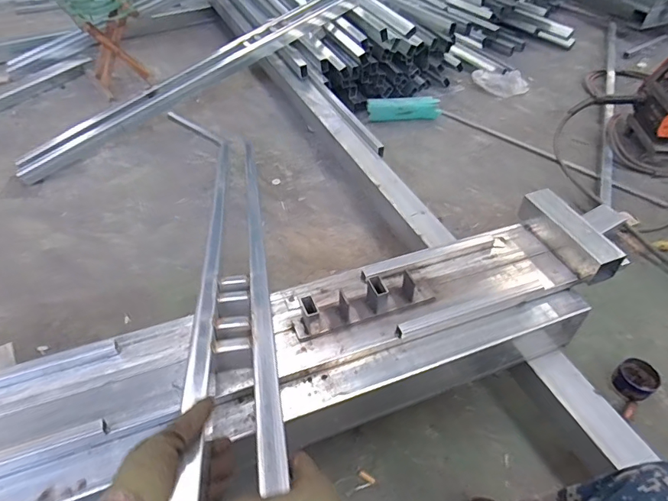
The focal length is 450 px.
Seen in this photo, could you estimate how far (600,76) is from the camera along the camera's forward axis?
179.2 centimetres

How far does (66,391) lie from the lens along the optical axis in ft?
2.133

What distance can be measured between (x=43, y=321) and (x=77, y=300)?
0.086 m

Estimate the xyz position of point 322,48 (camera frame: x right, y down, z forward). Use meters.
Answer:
(-0.043, -0.732, 1.633)

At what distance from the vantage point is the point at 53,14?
2.289 m

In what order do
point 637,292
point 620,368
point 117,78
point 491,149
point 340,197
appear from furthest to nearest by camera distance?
point 117,78 → point 491,149 → point 340,197 → point 637,292 → point 620,368

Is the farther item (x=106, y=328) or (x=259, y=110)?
(x=259, y=110)

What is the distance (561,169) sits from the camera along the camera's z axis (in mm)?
1398

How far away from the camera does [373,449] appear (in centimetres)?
88.8

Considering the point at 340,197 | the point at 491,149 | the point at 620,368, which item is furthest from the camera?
the point at 491,149

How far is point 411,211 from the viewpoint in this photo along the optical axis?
112.6 centimetres

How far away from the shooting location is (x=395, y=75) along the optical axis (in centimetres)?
169.2

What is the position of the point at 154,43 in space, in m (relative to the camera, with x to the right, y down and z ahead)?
(-0.794, -0.916, 1.991)

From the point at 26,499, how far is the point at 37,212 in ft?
3.276

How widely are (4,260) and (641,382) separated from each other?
5.185 feet

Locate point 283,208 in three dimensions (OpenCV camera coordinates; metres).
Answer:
(-0.153, -0.126, 1.362)

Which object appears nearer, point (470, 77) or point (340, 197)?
point (340, 197)

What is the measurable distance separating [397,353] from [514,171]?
3.341ft

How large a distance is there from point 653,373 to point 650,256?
39.5cm

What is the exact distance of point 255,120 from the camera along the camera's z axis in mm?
1646

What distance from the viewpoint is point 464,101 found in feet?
5.649

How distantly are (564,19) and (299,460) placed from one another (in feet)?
7.213

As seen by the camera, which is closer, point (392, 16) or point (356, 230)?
point (356, 230)
